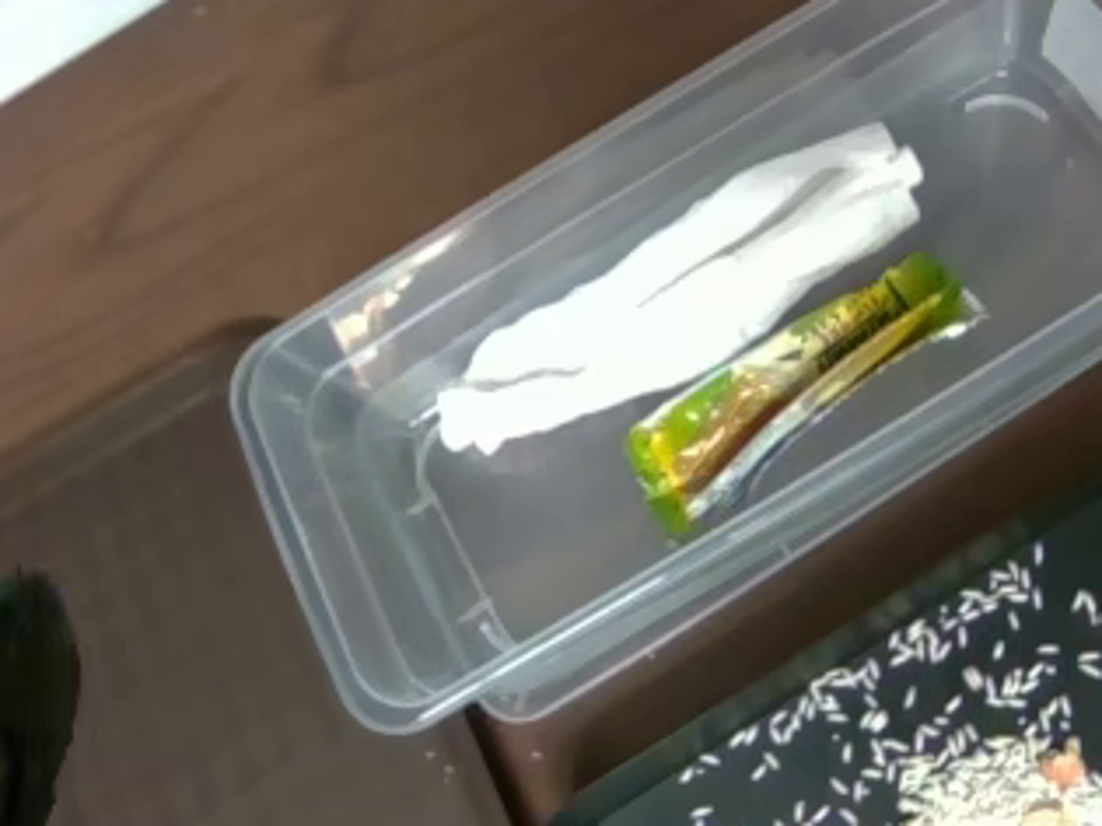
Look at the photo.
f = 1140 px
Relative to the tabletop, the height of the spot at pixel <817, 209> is 34mm.
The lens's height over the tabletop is 420mm.
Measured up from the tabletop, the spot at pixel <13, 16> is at 41mm.
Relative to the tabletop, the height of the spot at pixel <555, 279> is 34mm.
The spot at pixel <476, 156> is 0mm above the tabletop.
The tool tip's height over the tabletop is 321mm.
